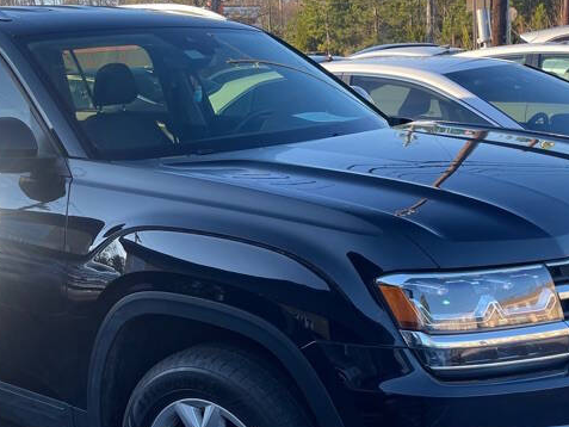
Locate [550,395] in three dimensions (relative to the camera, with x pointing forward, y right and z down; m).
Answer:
(2.40, 0.68, 0.47)

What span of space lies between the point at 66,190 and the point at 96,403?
29.2 inches

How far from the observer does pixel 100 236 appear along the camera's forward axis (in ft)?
9.75

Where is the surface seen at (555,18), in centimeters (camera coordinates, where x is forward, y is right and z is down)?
(5690, 1598, -1154)

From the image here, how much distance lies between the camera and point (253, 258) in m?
2.58

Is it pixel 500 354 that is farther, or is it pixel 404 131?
pixel 404 131

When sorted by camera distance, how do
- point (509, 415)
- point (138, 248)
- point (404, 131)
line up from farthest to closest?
1. point (404, 131)
2. point (138, 248)
3. point (509, 415)

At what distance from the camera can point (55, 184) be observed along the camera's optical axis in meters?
3.14

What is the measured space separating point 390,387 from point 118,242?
104cm

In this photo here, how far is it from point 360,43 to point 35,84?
6243 centimetres

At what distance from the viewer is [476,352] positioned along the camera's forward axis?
94.2 inches

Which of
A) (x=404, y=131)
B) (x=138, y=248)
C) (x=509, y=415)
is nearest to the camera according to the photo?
(x=509, y=415)

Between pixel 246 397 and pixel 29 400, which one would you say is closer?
pixel 246 397

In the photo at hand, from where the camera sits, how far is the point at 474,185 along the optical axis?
2847mm

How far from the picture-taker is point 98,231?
117 inches

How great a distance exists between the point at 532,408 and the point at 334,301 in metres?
0.57

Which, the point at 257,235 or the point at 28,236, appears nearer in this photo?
the point at 257,235

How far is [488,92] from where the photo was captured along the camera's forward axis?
6.18m

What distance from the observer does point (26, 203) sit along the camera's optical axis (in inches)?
126

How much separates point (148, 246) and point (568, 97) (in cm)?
432

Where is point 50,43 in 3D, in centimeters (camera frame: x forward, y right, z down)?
(355, -91, -66)

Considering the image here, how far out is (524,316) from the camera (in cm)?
245

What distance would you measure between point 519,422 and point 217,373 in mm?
831
